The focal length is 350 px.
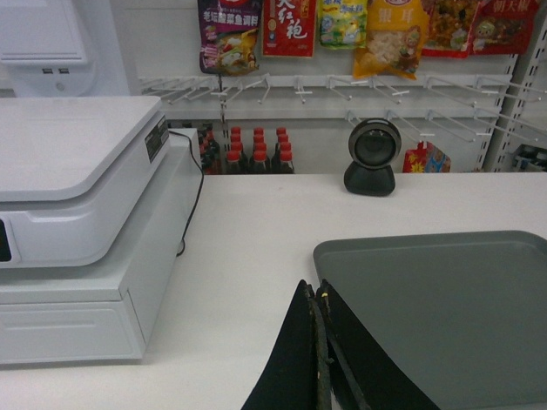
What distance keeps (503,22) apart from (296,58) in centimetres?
56.7

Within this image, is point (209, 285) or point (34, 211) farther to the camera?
point (209, 285)

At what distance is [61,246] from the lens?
0.914 feet

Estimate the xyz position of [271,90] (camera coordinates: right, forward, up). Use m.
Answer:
(-0.006, 1.068, 0.347)

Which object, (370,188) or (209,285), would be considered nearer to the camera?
(209,285)

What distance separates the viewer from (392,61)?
987 mm

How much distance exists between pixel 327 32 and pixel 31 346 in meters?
0.950

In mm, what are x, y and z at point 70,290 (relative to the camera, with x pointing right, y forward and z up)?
(-168, 291, -71)

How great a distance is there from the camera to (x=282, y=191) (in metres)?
0.669

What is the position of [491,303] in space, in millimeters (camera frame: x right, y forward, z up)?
(263, 412, -119)

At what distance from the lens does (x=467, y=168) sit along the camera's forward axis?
1.213 meters

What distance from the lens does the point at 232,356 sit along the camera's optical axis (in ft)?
1.168

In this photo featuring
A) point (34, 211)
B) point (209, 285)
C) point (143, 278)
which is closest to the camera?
point (34, 211)

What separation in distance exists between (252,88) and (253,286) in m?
0.765

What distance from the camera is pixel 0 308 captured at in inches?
11.71

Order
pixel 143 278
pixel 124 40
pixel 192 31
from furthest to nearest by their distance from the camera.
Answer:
1. pixel 192 31
2. pixel 124 40
3. pixel 143 278

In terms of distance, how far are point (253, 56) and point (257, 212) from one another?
0.554 metres

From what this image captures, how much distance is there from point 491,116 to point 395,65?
397mm

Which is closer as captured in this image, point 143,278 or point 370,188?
point 143,278

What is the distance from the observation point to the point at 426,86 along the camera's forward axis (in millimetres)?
1055

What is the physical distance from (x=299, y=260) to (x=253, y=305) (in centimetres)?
10.4

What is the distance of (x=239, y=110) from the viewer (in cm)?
109.3

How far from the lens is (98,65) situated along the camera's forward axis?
545 millimetres
